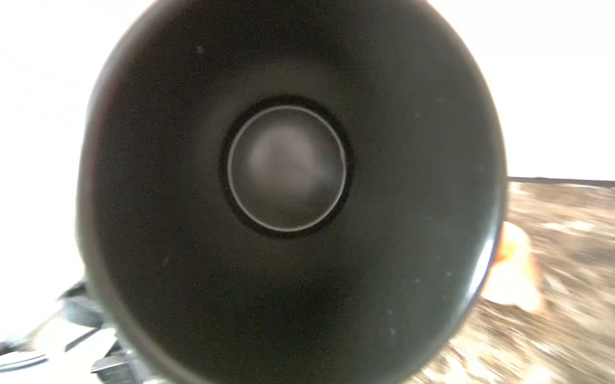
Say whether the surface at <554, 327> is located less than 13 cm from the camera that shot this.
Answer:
no
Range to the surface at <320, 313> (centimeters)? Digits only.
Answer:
7.9
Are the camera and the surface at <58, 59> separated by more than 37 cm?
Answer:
yes
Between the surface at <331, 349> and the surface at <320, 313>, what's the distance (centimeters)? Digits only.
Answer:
1.5
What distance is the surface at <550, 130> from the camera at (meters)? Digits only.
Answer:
0.400
